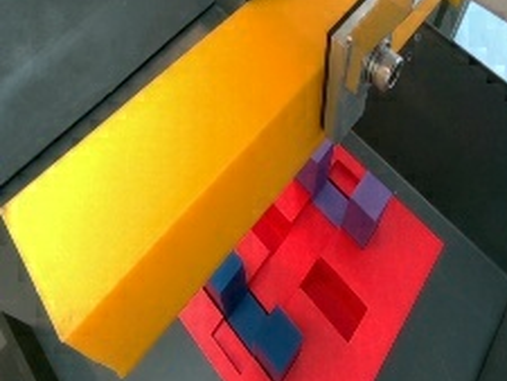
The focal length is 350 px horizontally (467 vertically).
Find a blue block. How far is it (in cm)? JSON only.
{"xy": [280, 343], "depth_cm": 28.3}
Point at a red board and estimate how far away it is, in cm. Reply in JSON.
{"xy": [377, 287], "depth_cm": 36.0}
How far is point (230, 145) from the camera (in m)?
0.10
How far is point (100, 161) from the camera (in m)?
0.09
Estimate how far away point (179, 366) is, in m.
0.38
